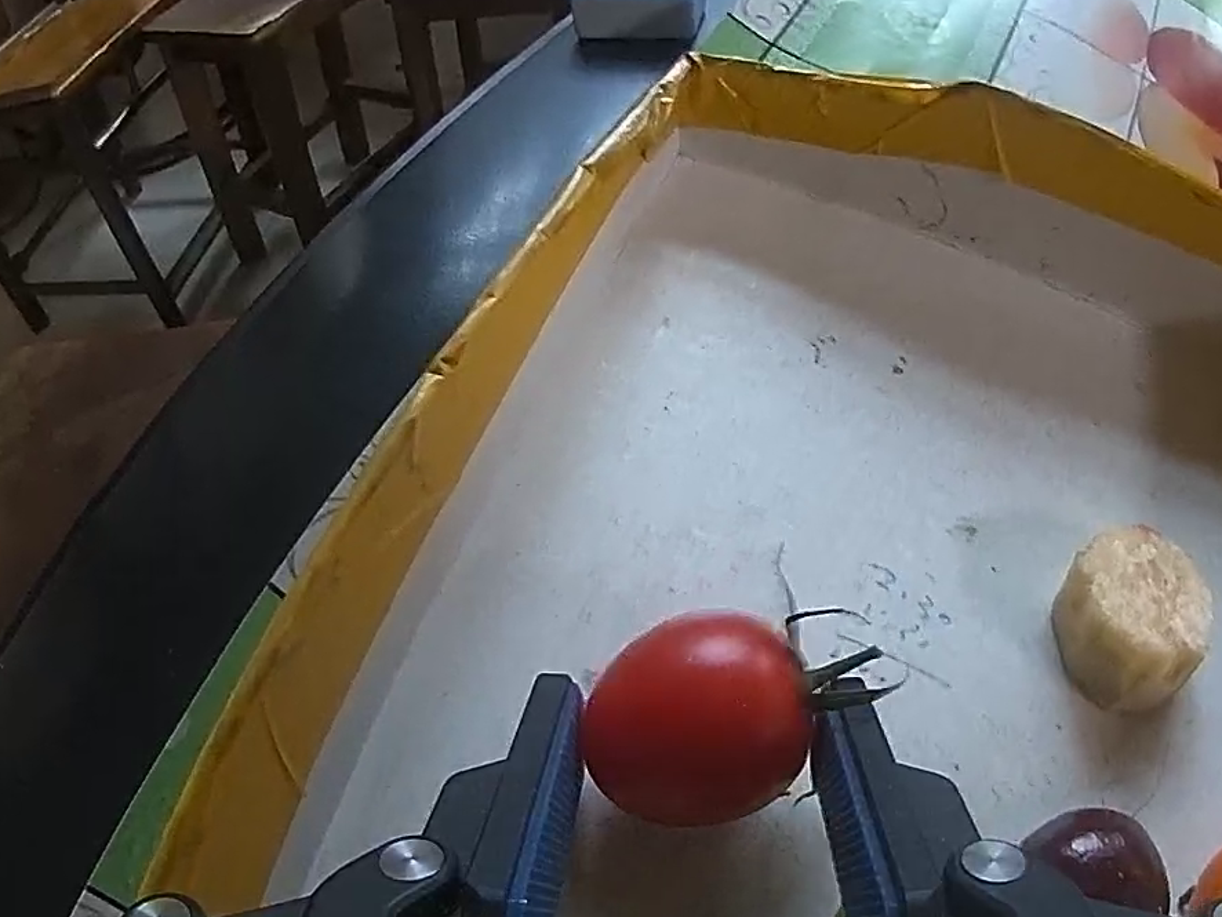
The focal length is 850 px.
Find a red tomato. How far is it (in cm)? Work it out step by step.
Pixel: (701, 712)
Edge pixels: (582, 719), (811, 719)
Size in pixels = 811 - 582 = 229 px
True size: about 3.0 cm
Depth = focal length * true size / size in pixels = 850 * 3.0 / 229 = 11.1 cm
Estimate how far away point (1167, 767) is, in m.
0.14
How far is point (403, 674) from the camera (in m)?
0.13
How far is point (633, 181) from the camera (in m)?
0.17
